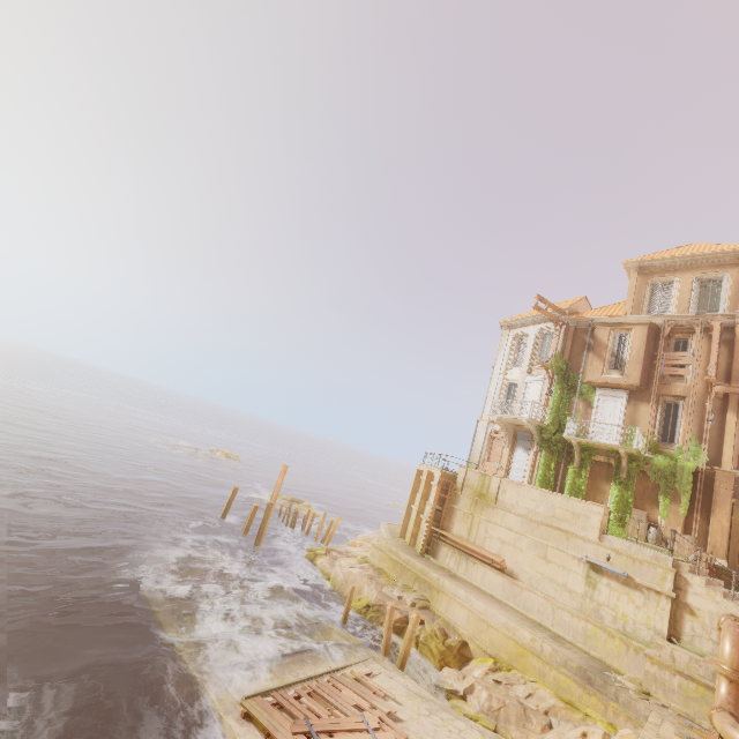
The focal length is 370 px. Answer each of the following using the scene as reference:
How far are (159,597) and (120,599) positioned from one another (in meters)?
1.97

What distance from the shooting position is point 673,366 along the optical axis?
21.4m

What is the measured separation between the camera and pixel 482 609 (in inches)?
653

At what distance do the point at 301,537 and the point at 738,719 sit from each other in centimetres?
2534

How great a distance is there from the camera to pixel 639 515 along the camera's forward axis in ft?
63.1

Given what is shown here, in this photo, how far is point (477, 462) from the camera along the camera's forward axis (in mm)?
27875

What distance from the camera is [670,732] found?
34.5 feet

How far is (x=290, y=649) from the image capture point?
45.0ft

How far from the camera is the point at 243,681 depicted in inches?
447

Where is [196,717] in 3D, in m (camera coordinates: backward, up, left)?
(-10.16, -9.58, 4.75)

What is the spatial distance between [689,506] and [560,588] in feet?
27.6

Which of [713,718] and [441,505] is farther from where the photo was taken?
[441,505]

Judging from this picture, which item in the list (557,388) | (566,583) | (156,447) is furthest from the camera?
(156,447)

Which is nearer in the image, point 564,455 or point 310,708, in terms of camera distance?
point 310,708

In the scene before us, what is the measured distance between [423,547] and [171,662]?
1373 centimetres

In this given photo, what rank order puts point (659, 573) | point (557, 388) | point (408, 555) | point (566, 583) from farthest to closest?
point (557, 388), point (408, 555), point (566, 583), point (659, 573)

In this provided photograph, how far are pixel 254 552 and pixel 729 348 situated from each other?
2962 centimetres

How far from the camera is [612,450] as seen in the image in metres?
20.8

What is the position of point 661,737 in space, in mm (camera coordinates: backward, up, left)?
(-10125, -10078, -7989)

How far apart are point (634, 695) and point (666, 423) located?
45.9ft

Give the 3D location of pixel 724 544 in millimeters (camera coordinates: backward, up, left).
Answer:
(-17062, -8078, -16396)

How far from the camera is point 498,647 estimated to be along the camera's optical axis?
1539 centimetres
